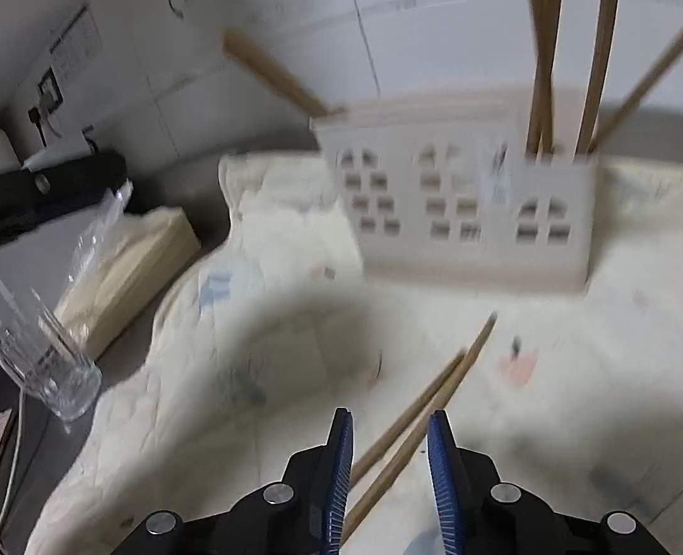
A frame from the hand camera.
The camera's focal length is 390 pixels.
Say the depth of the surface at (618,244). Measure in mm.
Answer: 273mm.
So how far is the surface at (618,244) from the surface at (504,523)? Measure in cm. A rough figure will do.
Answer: 30cm.
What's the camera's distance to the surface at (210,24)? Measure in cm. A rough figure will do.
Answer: 38cm.
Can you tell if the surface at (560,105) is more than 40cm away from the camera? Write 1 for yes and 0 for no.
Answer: 0
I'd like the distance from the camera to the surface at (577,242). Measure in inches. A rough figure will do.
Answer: 9in.
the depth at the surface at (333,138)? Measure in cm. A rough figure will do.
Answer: 26cm.
